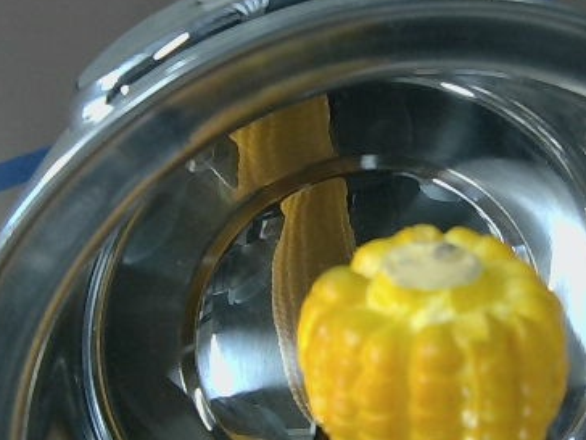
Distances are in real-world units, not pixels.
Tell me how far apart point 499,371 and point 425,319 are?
0.014 m

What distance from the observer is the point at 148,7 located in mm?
275

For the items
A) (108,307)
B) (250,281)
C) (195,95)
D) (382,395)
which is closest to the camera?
(382,395)

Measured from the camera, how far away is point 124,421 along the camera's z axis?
24.4 cm

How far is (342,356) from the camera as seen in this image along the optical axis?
0.126 metres

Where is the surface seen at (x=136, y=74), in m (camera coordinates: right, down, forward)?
(-0.035, -0.032, 0.169)

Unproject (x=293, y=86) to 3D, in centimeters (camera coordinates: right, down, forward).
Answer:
(0.0, -3.0, 16.4)

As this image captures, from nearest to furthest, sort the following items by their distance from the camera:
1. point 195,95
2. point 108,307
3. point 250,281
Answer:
point 195,95 → point 108,307 → point 250,281

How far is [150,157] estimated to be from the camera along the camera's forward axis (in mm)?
165

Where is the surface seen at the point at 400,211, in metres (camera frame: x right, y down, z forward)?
(0.038, -0.003, 0.262)

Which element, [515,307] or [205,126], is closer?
[515,307]

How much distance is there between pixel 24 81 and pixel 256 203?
10.0 cm

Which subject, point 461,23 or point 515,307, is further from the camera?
point 461,23

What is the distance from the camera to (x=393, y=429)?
125mm

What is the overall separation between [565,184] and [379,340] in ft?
0.470

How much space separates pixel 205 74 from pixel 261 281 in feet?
0.376

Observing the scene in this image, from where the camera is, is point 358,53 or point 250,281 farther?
point 250,281

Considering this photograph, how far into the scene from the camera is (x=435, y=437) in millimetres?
124

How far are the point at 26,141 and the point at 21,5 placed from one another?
0.048 meters

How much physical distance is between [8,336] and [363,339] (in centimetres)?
8.5

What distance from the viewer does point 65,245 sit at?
0.547 ft

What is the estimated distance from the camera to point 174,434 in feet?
0.847

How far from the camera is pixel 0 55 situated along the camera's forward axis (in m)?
0.275
